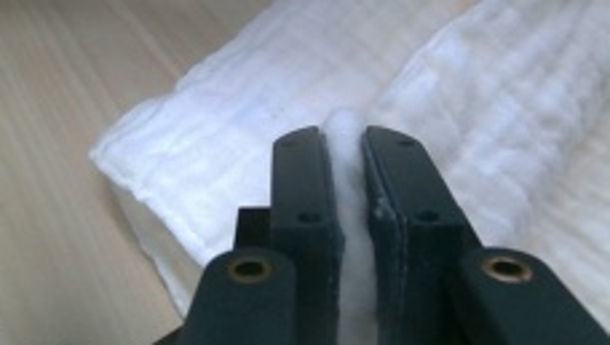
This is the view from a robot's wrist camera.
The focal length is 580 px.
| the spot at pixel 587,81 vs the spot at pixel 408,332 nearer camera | The spot at pixel 408,332 |
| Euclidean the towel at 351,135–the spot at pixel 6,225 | 124 mm |
